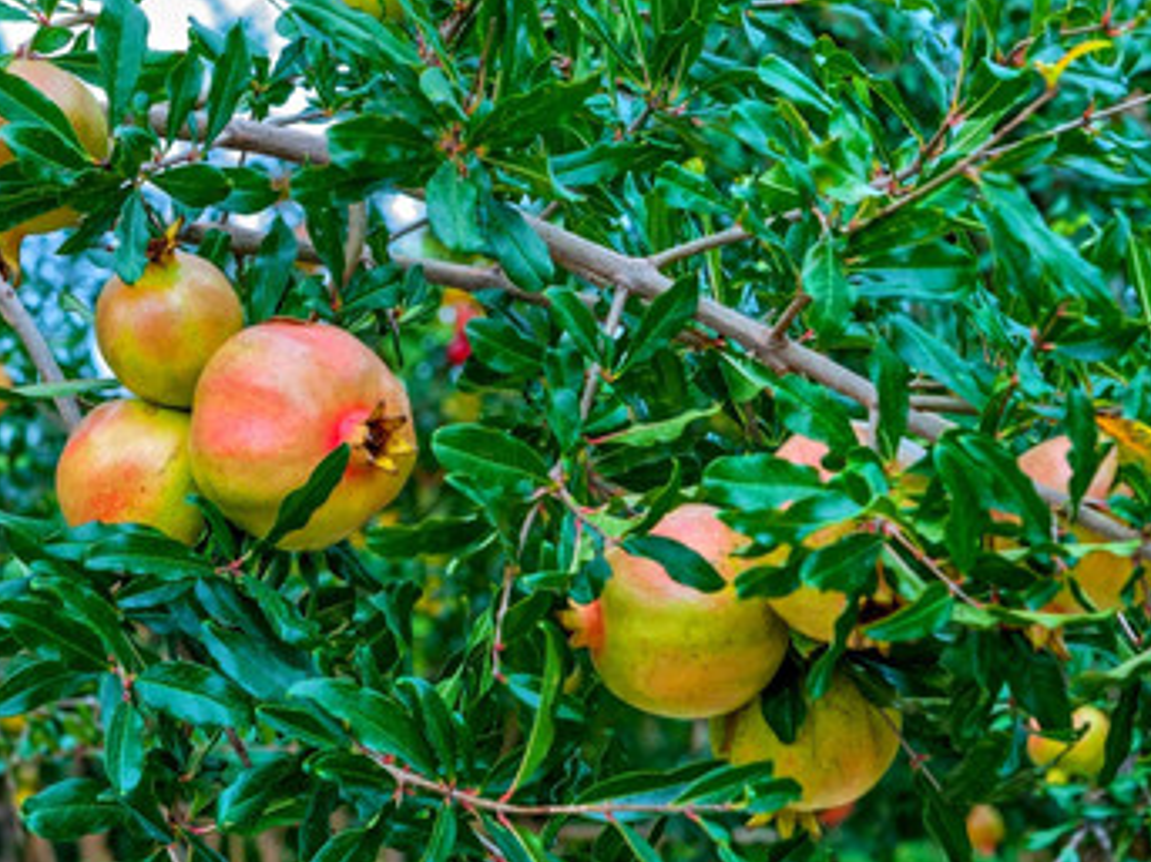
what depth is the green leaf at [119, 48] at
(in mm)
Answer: I'd say 973 mm.
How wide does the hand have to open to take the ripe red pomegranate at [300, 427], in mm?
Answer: About 87 mm.
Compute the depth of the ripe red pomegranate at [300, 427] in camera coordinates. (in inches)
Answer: 38.3 in or so.
